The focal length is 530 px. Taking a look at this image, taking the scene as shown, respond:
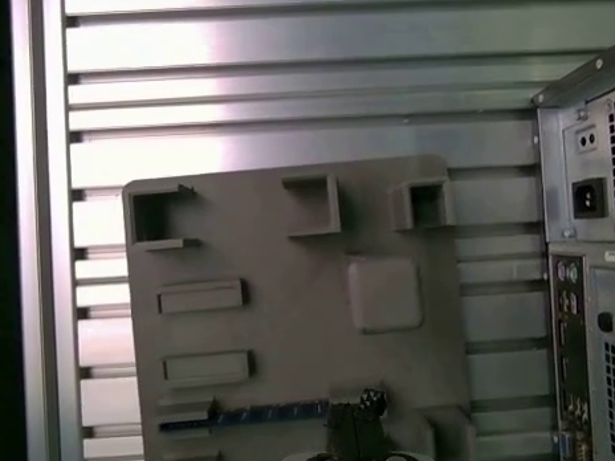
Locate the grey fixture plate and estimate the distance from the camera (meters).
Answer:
(296, 296), 0.348 meters

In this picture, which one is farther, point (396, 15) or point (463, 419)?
point (396, 15)

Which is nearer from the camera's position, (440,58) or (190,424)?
(190,424)

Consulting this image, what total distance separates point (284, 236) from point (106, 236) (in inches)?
4.74

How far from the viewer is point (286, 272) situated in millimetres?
349

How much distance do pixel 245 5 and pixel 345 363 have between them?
25.2 centimetres

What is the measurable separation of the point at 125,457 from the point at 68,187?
18.5cm

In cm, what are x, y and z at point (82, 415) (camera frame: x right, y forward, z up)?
(-15.0, 35.4, -12.3)

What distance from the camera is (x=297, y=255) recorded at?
349 millimetres

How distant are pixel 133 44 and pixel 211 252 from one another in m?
0.153

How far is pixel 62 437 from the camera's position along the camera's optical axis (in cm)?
35.4

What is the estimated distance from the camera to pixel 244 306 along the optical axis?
34.8 cm

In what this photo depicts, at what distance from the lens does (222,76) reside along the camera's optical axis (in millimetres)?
358

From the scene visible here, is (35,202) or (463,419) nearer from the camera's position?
(463,419)

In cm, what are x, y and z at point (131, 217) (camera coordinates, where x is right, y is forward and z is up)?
(-10.4, 31.2, 0.8)

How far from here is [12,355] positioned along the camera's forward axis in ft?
3.800

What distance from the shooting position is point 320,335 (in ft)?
1.141

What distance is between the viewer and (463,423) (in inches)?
12.85
